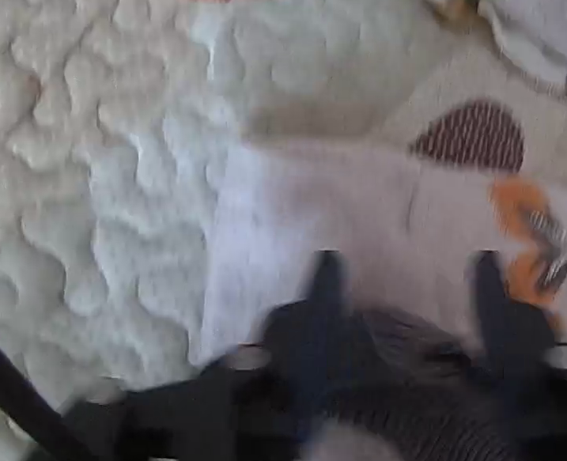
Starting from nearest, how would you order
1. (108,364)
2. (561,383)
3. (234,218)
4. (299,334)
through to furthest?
(561,383) < (299,334) < (108,364) < (234,218)

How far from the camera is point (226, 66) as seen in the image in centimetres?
17.5

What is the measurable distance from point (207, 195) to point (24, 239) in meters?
0.07

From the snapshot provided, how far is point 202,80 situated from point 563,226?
0.557 feet

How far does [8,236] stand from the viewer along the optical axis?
0.457ft

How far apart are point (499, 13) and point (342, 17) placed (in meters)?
0.09

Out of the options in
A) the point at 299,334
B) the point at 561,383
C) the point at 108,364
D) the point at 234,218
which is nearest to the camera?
the point at 561,383

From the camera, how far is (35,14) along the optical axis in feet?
0.49

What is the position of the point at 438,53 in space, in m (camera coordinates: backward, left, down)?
(-0.206, -0.071, -0.082)

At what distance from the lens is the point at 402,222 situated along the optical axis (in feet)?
0.58

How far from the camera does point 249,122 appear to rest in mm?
175

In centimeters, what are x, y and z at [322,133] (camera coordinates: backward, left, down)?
(-18.3, -1.5, -3.7)

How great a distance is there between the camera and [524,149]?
0.21m

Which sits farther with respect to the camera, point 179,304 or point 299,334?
point 179,304

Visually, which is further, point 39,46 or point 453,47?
point 453,47

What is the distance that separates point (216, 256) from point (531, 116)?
0.17 metres

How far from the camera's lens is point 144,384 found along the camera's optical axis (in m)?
0.15

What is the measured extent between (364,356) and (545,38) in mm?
195

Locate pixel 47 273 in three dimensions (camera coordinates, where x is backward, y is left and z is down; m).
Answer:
(-0.143, 0.076, 0.017)

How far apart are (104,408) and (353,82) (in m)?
0.16

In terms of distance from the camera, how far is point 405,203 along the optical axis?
17.8cm

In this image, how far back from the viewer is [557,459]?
66 millimetres

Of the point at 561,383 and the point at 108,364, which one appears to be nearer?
the point at 561,383
